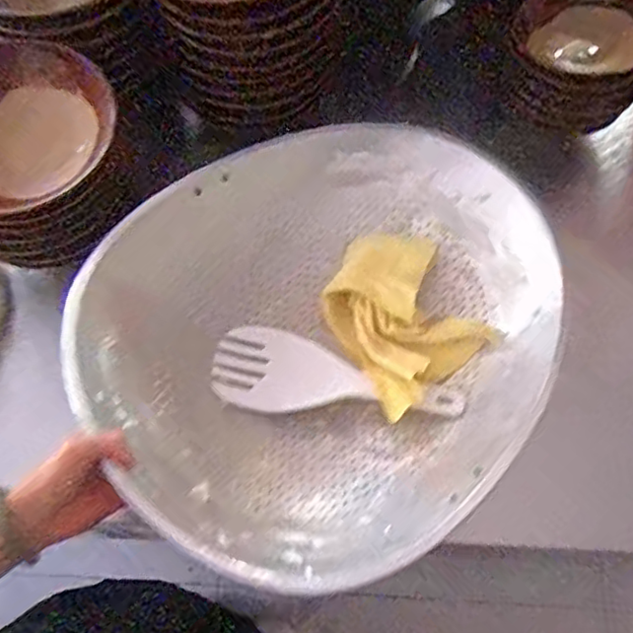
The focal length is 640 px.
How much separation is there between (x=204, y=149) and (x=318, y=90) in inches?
5.85

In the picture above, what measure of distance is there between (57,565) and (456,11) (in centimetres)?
68.3

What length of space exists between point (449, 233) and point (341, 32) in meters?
0.248

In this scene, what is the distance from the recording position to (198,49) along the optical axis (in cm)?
63.7

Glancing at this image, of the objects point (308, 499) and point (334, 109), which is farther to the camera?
point (334, 109)

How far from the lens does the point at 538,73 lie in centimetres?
75.6

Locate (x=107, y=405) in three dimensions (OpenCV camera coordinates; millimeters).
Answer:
(-180, 77, 551)

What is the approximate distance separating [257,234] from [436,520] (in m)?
0.341

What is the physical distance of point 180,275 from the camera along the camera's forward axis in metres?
0.648

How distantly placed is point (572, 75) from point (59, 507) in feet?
2.325

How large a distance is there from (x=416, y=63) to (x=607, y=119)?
0.246 m

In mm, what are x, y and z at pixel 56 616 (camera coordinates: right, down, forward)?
(-204, 236, 502)

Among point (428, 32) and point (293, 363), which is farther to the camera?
point (428, 32)

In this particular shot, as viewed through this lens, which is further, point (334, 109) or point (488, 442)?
point (334, 109)

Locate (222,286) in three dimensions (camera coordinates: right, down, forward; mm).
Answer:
(-99, -32, 671)

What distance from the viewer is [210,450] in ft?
1.971

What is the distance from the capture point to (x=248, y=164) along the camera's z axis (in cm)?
67.4

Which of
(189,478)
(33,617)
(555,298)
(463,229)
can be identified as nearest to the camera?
(33,617)

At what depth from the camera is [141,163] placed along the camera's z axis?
658 mm

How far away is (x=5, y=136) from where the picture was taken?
2.063ft

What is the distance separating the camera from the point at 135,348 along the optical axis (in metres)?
0.602

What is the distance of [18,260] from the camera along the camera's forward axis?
665 millimetres

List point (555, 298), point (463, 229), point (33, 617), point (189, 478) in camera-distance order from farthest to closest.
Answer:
point (463, 229)
point (555, 298)
point (189, 478)
point (33, 617)
